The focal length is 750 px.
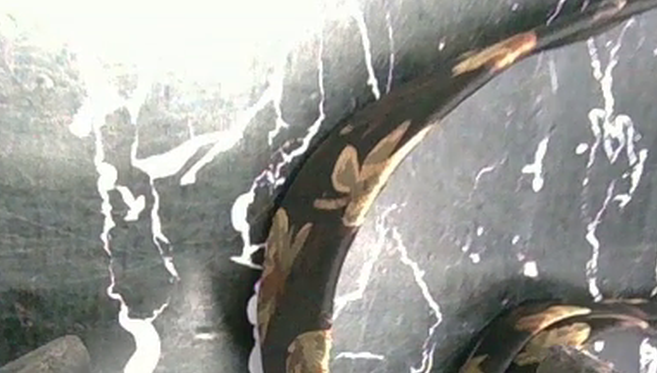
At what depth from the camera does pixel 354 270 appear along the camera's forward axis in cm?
21.1

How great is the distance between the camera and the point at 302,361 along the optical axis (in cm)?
17.3

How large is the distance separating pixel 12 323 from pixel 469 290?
135mm

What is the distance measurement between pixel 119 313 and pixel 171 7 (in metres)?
0.073

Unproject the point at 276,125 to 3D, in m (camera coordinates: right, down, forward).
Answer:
(-0.013, -0.015, 0.191)

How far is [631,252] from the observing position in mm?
271

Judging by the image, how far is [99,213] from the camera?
17.2cm

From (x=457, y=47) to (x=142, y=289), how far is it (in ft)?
0.360

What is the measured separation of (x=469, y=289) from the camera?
23.4cm

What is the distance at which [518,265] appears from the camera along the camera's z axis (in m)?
0.243

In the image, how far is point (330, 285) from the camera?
0.173 metres

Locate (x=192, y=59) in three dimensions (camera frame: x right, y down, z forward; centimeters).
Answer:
(-3.2, -2.9, 17.8)

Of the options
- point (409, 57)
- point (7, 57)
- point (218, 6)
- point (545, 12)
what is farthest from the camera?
point (545, 12)

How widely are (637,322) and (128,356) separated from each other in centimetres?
17.6

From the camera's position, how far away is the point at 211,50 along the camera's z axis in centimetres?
18.0

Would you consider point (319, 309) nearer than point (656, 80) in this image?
Yes

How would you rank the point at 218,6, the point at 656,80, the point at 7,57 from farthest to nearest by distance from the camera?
the point at 656,80 → the point at 218,6 → the point at 7,57

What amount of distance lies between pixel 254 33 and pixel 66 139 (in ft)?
0.168

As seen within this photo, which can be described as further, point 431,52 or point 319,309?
point 431,52

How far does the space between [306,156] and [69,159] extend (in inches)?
2.35

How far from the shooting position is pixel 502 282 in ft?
0.789

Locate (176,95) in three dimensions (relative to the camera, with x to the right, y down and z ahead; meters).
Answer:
(-0.035, -0.021, 0.178)
